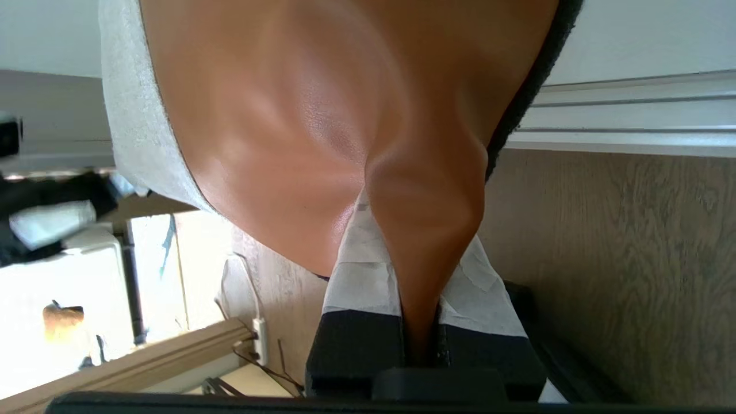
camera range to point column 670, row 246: 0.553 m
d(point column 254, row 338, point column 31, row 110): 1.303 m
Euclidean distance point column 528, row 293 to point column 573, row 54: 0.421 m
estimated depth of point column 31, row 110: 0.460 m
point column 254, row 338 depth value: 1.570 m
